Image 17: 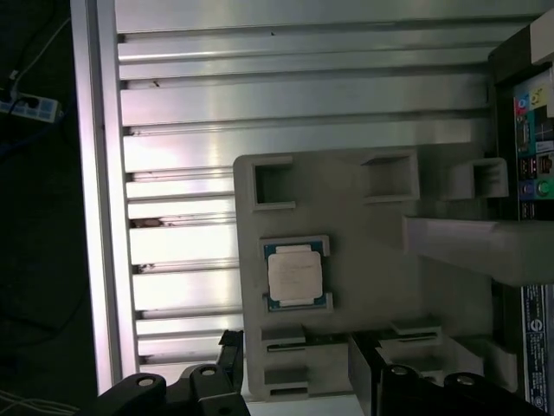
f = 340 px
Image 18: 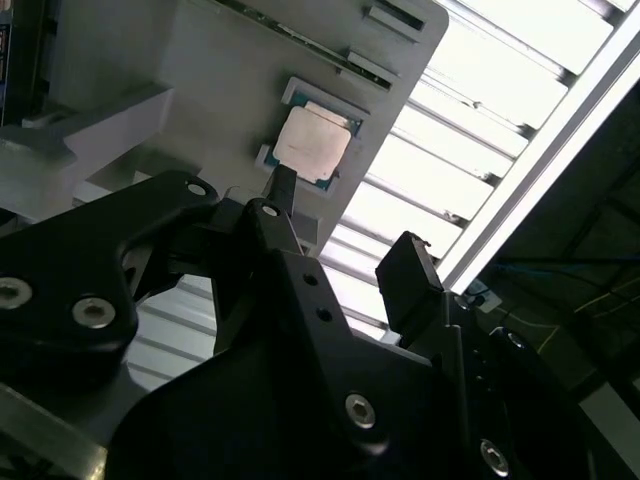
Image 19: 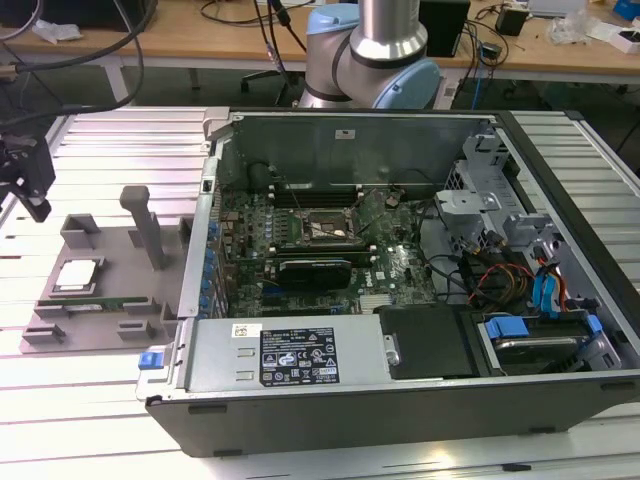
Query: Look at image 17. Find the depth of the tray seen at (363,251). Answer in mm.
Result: That's 292 millimeters.
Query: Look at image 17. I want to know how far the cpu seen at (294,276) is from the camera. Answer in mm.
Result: Maybe 276 millimeters.
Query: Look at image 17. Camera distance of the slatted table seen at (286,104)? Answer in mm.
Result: The slatted table seen at (286,104) sits about 294 millimeters away.
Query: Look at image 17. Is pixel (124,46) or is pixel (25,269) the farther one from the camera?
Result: Pixel (25,269) sits farther back.
